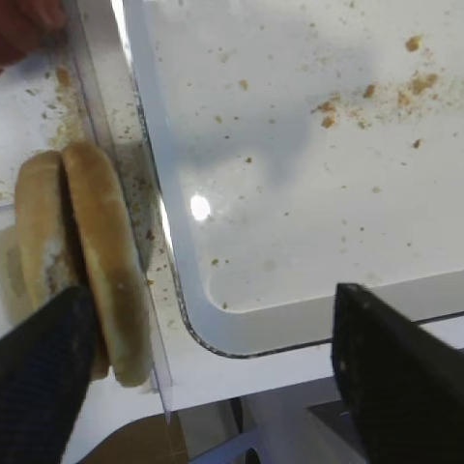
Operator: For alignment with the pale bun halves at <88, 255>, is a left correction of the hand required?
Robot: yes
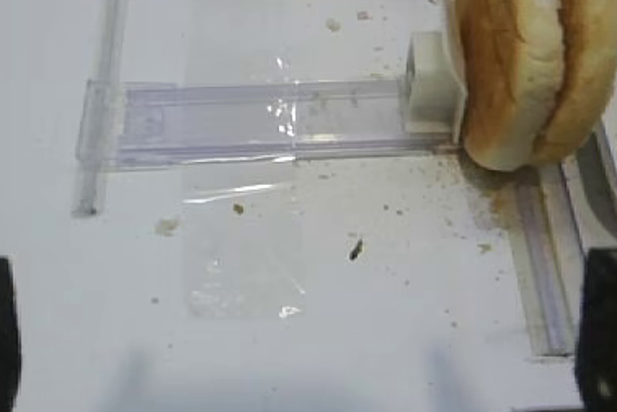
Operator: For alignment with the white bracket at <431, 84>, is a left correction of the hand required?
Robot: no
